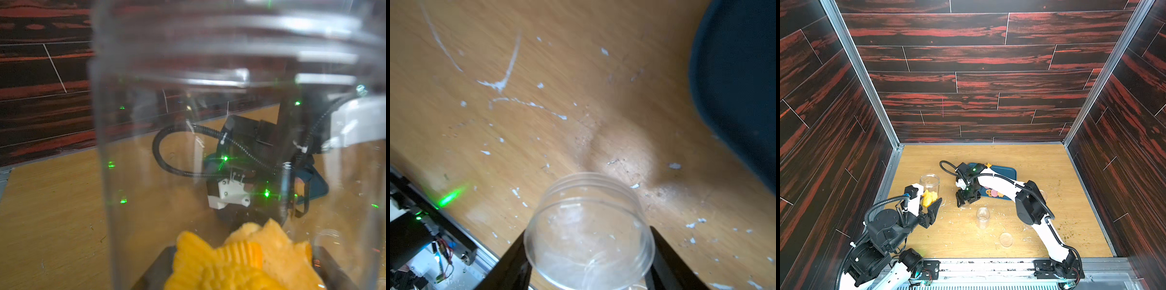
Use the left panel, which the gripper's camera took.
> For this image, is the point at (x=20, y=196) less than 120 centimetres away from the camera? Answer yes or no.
yes
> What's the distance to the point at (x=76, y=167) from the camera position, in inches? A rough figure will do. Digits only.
25
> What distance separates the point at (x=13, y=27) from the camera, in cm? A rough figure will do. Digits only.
49
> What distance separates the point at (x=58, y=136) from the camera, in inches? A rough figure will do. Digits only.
25
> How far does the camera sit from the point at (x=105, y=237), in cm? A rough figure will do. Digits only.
47
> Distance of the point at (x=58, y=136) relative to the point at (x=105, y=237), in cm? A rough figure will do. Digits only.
31
